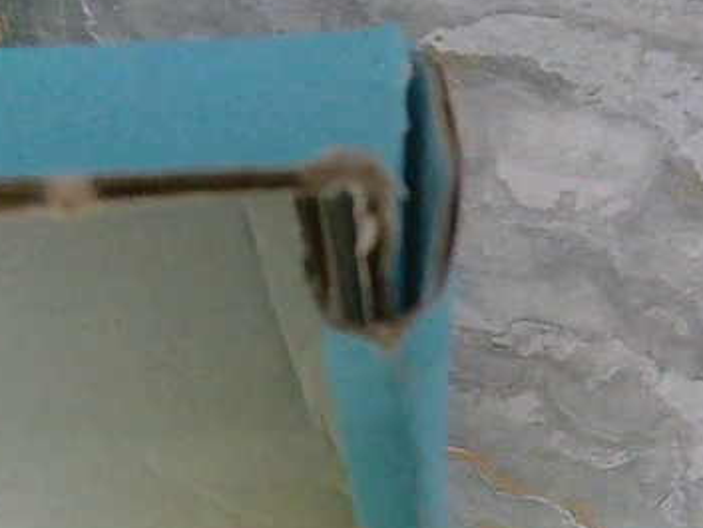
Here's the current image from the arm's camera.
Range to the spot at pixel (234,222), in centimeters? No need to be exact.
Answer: 10 centimeters
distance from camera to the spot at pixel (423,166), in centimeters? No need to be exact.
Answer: 11 centimeters
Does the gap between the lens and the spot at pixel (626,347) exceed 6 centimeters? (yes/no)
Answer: yes
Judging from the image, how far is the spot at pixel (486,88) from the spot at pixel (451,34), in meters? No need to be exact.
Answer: 0.01 meters
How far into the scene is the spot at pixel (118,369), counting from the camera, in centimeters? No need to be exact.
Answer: 11 centimeters
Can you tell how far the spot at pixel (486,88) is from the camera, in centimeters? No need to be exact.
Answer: 11 centimeters
